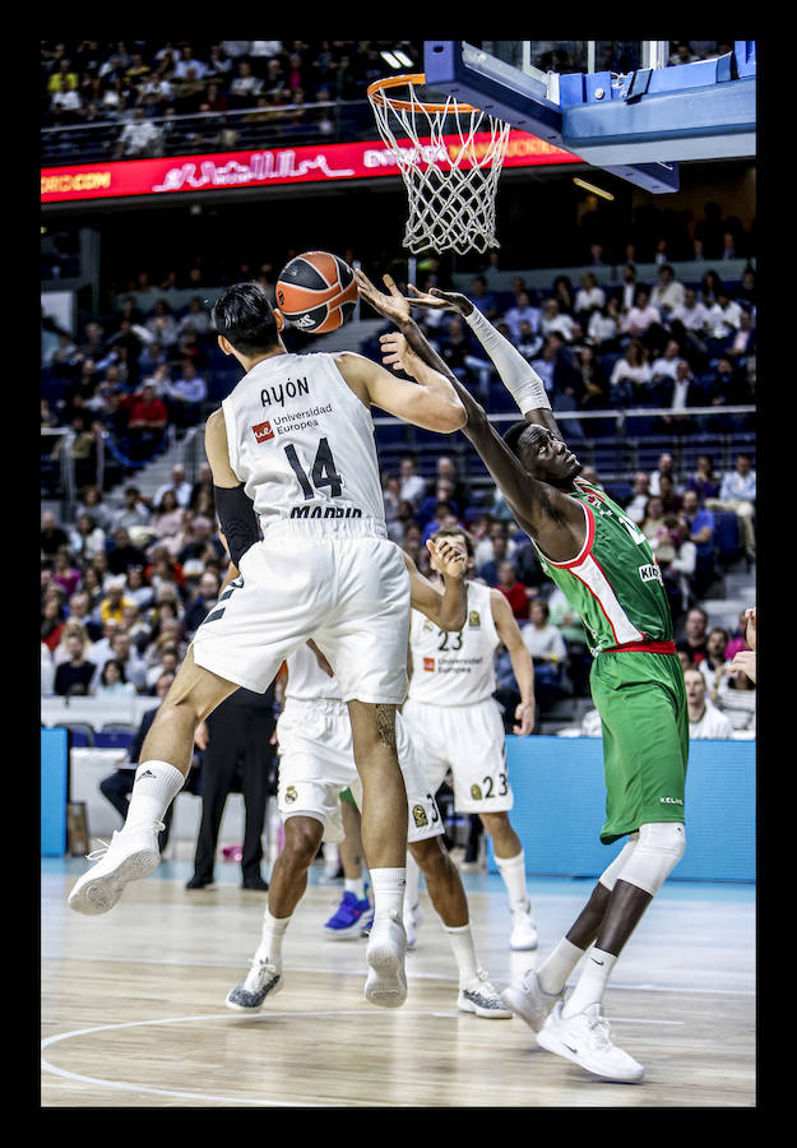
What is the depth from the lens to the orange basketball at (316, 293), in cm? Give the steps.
Edges: (316, 251), (316, 335)
Actual span parallel to the image plane: about 28.2 cm
Span in pixels = 335 - 251 = 84 px
Focal length: about 1460 px
Depth = focal length * actual span / span in pixels = 1460 * 28.2 / 84 = 490.1 cm
